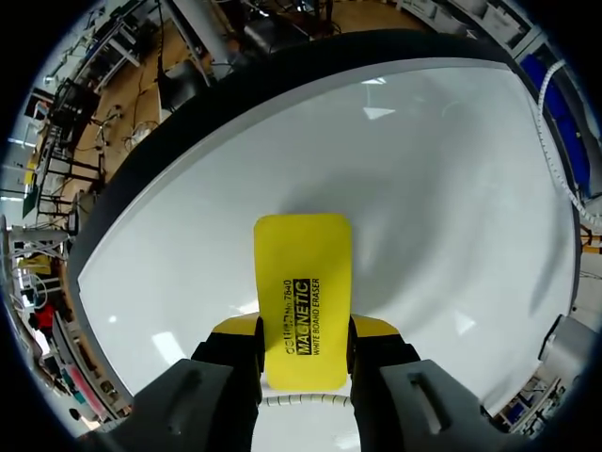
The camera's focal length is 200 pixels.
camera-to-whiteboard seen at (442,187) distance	11.8 centimeters
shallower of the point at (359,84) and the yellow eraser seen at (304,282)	The yellow eraser seen at (304,282)
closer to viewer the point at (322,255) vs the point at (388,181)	The point at (322,255)
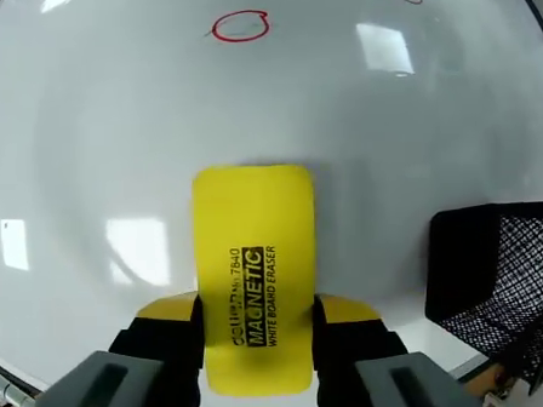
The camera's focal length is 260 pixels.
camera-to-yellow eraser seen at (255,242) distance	9.4 centimeters
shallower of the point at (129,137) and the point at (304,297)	The point at (304,297)
